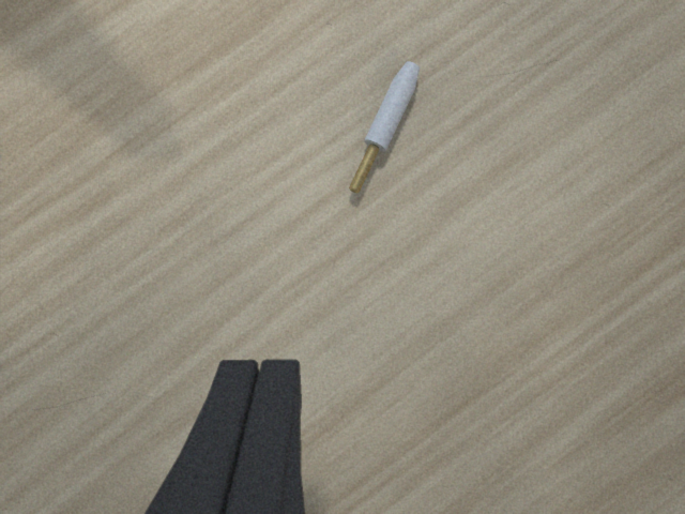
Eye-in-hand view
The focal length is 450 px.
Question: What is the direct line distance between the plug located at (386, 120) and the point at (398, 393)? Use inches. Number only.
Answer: 3.8

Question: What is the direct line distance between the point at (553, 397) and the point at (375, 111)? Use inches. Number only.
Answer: 4.8

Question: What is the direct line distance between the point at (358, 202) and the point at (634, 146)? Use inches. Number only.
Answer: 4.0

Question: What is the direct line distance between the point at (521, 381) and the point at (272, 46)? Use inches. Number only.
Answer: 6.0

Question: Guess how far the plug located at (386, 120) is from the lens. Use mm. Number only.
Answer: 156

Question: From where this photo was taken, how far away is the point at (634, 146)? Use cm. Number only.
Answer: 16.3

